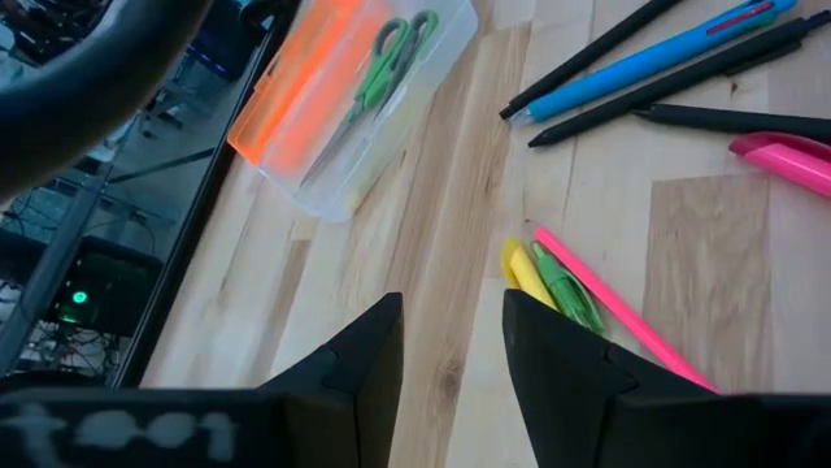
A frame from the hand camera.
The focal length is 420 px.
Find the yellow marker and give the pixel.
column 527, row 271
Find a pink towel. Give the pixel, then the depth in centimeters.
I'd need a view that shows the pink towel, and this one doesn't.
